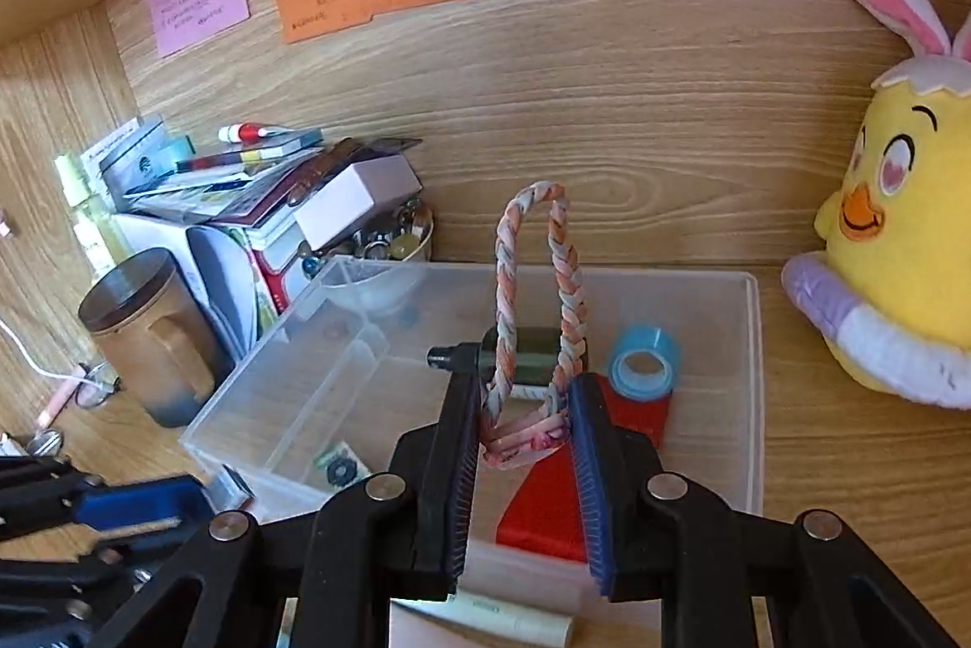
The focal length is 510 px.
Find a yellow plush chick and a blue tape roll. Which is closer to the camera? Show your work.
Yellow plush chick: pixel (935, 285), depth: about 16.9 cm
Blue tape roll: pixel (650, 341), depth: about 26.8 cm
Comparison: 16.9 < 26.8
Answer: yellow plush chick
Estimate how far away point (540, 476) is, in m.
0.230
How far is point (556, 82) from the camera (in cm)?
33.2
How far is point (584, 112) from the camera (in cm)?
33.9
